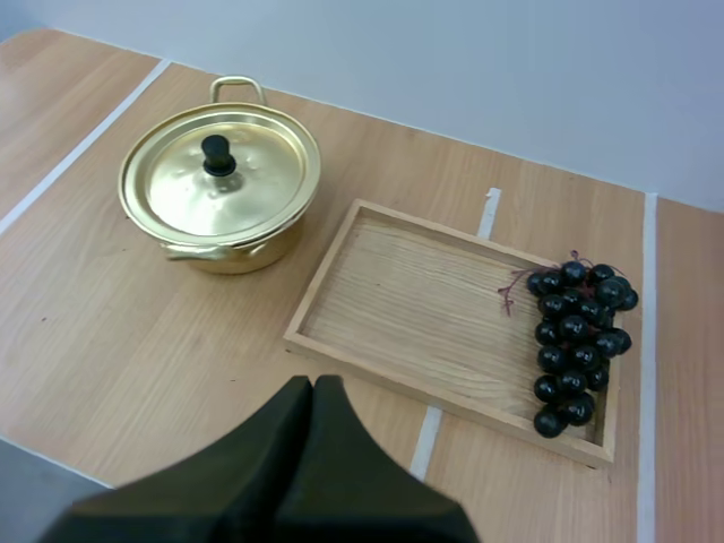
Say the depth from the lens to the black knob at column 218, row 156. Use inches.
14.0 in
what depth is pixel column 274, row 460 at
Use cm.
7.3 cm
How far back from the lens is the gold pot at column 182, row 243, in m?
0.329 m
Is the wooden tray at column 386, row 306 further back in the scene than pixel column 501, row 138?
no
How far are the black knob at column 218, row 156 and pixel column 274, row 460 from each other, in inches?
12.9 in
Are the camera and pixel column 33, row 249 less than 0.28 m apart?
no
